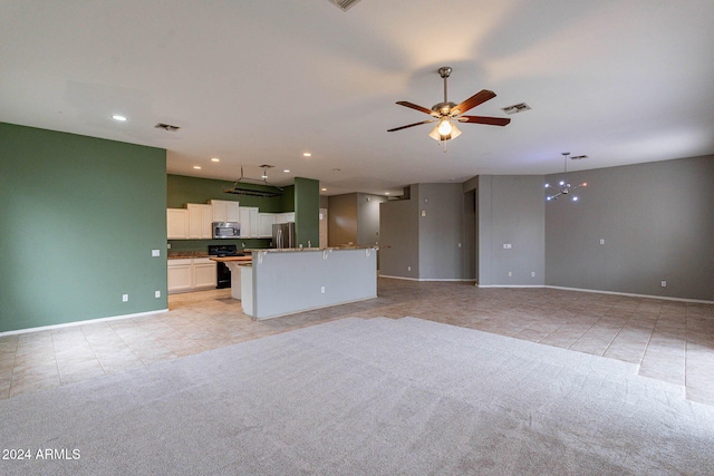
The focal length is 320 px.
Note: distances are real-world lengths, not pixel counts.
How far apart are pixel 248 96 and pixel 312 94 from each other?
2.45ft

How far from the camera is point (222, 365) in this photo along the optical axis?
10.9 ft

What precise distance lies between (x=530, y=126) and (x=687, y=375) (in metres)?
3.46

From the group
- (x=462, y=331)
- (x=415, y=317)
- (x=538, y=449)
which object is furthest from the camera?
(x=415, y=317)

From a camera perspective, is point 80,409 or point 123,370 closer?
point 80,409

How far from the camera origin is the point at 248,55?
113 inches

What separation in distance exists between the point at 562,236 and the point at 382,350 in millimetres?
6960

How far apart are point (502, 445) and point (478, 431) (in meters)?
0.17

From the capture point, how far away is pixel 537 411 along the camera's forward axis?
2.42 metres

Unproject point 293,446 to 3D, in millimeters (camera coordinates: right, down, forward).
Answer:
(-394, 1305, 2014)

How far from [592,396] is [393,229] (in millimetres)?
8323

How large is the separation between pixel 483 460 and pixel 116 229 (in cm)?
608

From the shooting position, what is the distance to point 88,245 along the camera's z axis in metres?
5.11

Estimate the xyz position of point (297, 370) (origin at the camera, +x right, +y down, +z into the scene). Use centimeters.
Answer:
(-59, 131, 317)

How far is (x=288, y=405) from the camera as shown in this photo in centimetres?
251

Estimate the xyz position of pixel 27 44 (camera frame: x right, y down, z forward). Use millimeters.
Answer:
(-2701, -1591, 2639)

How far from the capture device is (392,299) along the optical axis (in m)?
7.03

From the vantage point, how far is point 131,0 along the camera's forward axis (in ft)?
7.16

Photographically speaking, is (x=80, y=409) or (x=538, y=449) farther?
(x=80, y=409)

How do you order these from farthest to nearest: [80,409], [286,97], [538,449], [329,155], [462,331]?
[329,155]
[462,331]
[286,97]
[80,409]
[538,449]

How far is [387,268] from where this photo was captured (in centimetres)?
1097

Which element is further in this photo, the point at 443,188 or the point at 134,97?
the point at 443,188

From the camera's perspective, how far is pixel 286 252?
18.5ft
